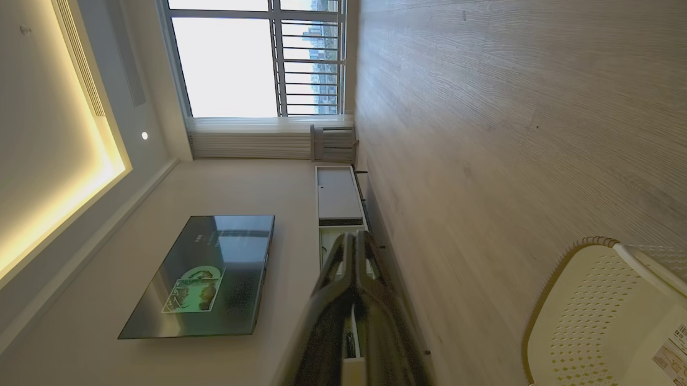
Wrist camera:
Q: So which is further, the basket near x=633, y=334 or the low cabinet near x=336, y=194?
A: low cabinet
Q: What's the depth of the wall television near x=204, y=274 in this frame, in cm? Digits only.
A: 213.4
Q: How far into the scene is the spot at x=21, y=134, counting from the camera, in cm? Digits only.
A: 237.1
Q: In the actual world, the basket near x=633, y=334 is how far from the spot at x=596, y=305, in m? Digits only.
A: 0.077
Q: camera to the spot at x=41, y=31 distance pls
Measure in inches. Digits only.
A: 103.5
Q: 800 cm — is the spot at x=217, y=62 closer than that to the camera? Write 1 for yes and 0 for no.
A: 1
